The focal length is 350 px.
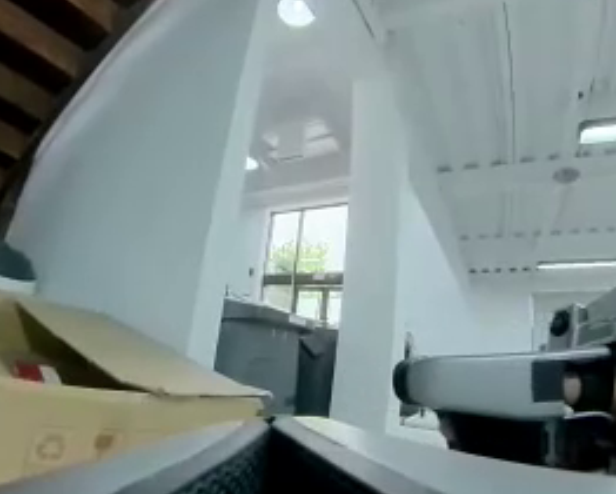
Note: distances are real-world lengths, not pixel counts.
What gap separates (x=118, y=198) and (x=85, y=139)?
612 mm

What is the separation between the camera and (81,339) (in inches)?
20.33

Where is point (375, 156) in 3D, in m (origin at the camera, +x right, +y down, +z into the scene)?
(0.325, -0.433, 1.682)

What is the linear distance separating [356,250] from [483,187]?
6.853ft

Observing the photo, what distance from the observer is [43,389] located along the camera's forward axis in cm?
27.4

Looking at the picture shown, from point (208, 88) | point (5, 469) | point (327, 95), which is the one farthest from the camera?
point (327, 95)

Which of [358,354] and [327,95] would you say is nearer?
[358,354]

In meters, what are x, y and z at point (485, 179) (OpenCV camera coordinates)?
(1.593, -0.595, 3.050)

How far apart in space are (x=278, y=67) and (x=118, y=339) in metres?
3.270

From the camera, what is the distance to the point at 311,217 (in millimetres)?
5156

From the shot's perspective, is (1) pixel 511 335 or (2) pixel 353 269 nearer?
(2) pixel 353 269

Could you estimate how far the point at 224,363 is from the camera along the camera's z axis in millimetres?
995

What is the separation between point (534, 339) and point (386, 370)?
202.15 inches

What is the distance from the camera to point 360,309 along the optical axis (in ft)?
4.862

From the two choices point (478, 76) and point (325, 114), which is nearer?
point (478, 76)

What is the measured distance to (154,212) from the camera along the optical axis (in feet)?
3.162

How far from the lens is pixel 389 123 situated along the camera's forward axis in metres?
1.702

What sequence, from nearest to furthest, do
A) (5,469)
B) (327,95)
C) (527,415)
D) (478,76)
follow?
(527,415)
(5,469)
(478,76)
(327,95)

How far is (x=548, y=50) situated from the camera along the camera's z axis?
1766mm

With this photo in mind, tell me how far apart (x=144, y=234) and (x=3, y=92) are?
1.143 metres

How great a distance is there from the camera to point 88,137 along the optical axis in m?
1.414

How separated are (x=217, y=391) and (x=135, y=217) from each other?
0.725 m

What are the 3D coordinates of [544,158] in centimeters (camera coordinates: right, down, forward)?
(203.8, -74.9, 278.8)
